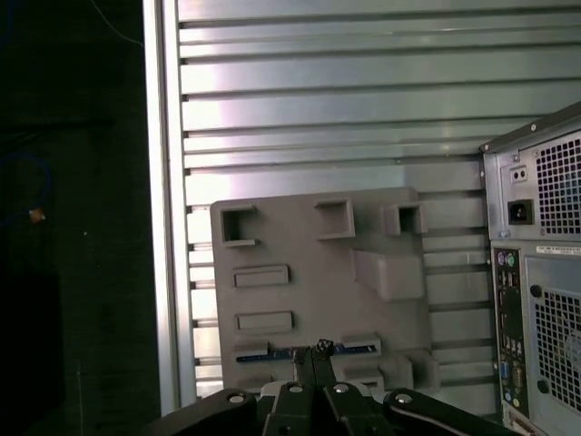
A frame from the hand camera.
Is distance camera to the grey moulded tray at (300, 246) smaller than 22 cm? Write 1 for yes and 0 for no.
0
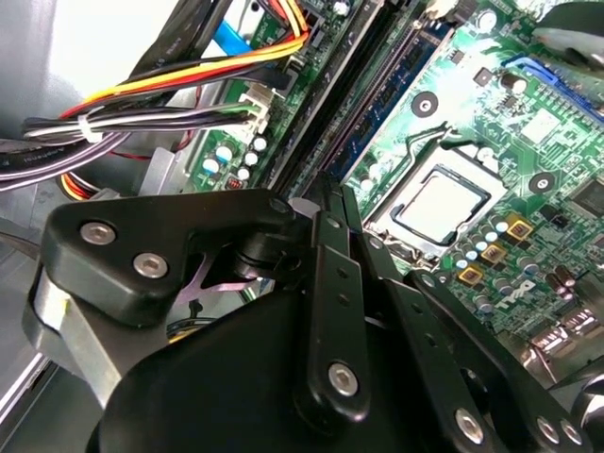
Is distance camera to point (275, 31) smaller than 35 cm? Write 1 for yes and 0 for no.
1
